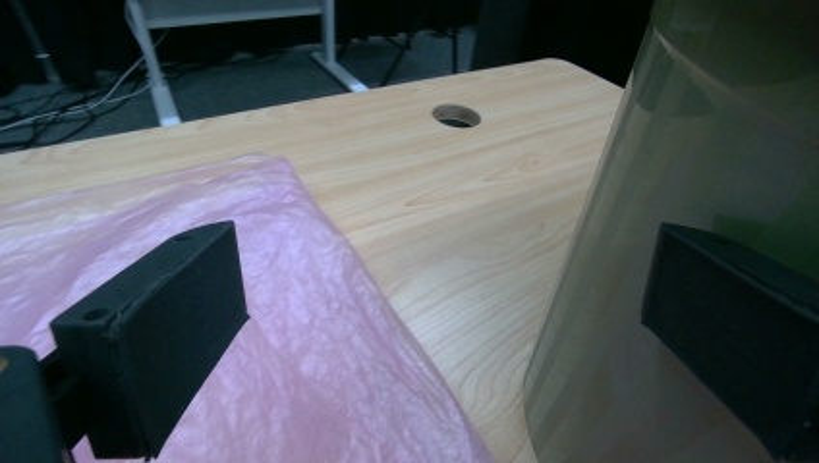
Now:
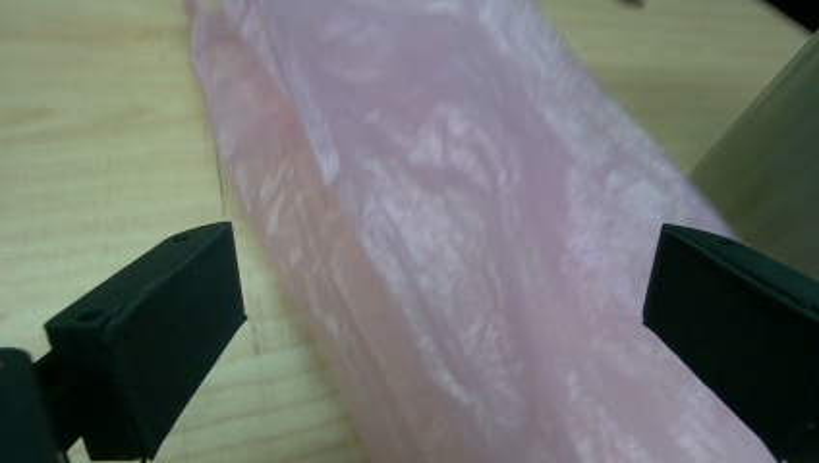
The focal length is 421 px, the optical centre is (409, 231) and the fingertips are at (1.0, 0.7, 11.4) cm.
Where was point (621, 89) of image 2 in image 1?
[446, 255]
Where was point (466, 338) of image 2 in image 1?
out of view
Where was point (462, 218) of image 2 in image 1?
out of view
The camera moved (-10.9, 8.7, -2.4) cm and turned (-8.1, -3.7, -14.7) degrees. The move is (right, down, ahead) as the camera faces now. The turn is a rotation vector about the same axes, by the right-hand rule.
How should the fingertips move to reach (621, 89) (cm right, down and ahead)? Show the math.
In image 1: (446, 255)
Lens distortion: small
Without the rotation = (446, 255) rotated by (8.1, 3.7, 14.7) degrees = (474, 208)
Parallax in x = 474 - 621 = -147 px
Pixels from centre = 474 - 409 = 65 px
Depth = (focal length * move right - pixels from centre * move ahead) / parallax = (421 * (-10.9) - 65 * (-2.4)) / (-147) = (-4588.9 - (-156)) / (-147) = -4432.9 / (-147) = 30.2 cm
Right of the camera: about 15.4 cm
Down from the camera: about -10.3 cm
Offset = (right, down, depth) - fingertips = (15.4, -10.3, 30.2) - (1.0, 0.7, 11.4) = (14.4, -11.0, 18.8) cm
Would closing now pinch that exact spot? no
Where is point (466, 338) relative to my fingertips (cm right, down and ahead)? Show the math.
In image 1: out of view, so can't triangulate
Estimated depth: about 15.5 cm
Right of the camera = (x - centre x) * depth / focal length = (466 - 409) * 15.5 / 421 = 2.1 cm
Down from the camera = (y - centre y) * depth / focal length = (338 - 231) * 15.5 / 421 = 3.9 cm
Offset = (right, down, depth) - fingertips = (2.1, 3.9, 15.5) - (1.0, 0.7, 11.4) = (1.1, 3.2, 4.1) cm
Would closing now pinch that exact spot? no
